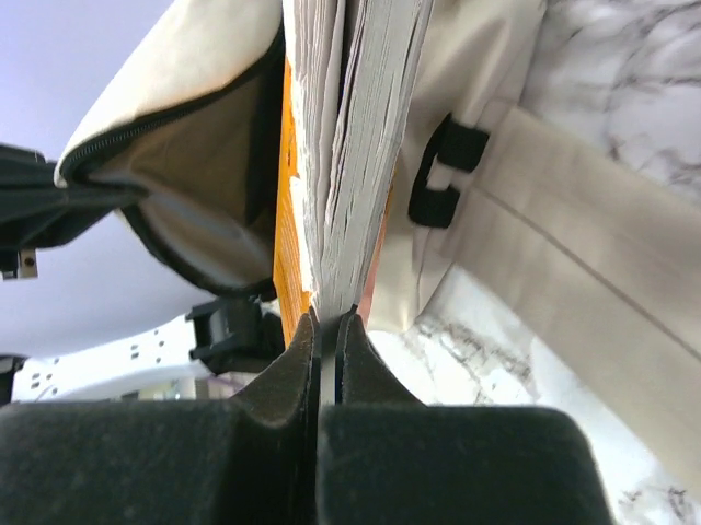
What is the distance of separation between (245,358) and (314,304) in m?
0.374

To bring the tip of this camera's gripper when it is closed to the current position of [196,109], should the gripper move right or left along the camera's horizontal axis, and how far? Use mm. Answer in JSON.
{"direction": "left", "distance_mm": 75}

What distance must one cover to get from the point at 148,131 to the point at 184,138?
0.025 meters

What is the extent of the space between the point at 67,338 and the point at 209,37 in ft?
2.427

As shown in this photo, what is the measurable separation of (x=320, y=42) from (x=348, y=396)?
87 millimetres

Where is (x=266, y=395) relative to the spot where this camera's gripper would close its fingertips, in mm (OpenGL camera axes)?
(-10, -4, 70)

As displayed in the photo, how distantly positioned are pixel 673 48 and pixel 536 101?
0.067 m

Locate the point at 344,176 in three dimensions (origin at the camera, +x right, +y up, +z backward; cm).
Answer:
(-0.2, 2.4, -11.9)

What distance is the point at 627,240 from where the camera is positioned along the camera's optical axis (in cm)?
19.1

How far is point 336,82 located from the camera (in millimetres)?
112

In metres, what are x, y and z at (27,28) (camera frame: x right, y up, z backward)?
(-0.393, 0.285, -0.514)

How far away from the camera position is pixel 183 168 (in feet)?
0.833

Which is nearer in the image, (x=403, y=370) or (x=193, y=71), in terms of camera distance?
(x=193, y=71)

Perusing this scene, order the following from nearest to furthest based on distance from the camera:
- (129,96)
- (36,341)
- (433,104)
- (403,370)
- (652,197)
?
(652,197), (129,96), (433,104), (403,370), (36,341)

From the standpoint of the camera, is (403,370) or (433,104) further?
(403,370)

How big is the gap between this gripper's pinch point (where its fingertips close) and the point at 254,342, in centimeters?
34.7

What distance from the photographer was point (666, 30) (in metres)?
0.171

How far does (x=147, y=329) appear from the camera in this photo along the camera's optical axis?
0.809m

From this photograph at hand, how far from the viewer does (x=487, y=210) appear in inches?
10.27

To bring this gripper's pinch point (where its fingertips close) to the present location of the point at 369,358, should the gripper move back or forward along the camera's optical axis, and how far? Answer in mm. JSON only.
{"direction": "back", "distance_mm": 49}

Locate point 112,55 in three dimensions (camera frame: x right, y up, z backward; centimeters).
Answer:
(-31.7, 27.6, -55.9)

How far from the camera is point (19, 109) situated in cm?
55.3

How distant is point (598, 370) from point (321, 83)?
0.615 feet

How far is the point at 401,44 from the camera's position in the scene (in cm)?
10.7

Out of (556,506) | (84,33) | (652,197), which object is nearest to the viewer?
(556,506)

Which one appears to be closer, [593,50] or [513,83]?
[593,50]

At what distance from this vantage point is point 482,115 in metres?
0.239
